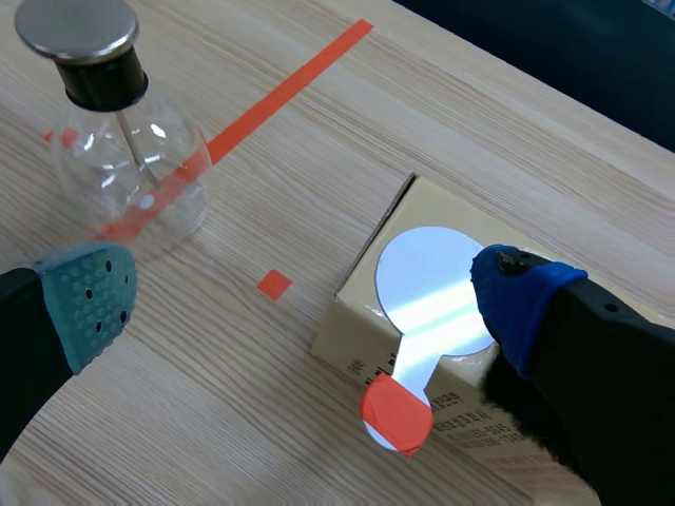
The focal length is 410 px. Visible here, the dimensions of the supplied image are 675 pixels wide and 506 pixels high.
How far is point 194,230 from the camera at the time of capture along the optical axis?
0.310 meters

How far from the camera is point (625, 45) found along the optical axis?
45.3cm

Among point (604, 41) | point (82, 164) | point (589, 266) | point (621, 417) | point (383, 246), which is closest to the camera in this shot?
point (621, 417)

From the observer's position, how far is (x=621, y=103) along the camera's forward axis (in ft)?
1.514

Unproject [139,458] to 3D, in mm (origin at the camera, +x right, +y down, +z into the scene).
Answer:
(-119, 121, 237)

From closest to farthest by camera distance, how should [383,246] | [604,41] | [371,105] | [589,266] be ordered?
[383,246], [589,266], [371,105], [604,41]

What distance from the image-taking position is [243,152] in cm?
35.5

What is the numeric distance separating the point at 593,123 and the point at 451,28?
0.207 m

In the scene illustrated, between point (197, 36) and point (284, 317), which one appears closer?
point (284, 317)

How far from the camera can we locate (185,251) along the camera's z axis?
0.996 ft

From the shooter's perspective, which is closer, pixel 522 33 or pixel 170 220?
pixel 170 220

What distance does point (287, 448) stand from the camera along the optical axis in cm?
25.2

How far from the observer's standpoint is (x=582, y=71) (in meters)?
0.470

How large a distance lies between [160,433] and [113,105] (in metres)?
0.188

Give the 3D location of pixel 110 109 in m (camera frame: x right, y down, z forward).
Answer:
(-0.121, -0.073, 0.211)

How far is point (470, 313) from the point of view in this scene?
19.8 cm

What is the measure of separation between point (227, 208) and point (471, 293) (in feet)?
0.674

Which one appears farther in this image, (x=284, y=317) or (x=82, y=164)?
(x=284, y=317)

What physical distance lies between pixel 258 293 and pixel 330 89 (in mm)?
228

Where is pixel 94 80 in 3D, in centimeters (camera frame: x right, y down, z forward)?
(-12.0, -8.2, 19.6)

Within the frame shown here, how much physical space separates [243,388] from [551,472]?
18.0 centimetres

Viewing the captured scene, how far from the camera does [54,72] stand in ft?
1.201

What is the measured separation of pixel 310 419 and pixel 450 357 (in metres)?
0.118
